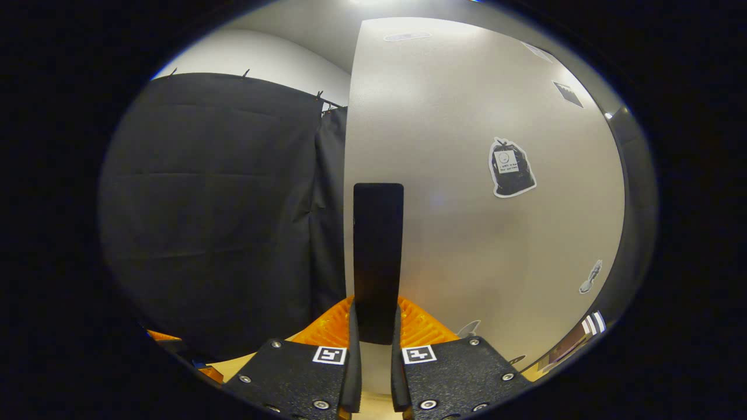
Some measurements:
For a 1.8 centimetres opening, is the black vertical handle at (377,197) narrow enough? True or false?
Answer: false
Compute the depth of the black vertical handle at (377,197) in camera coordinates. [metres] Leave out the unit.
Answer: 0.111
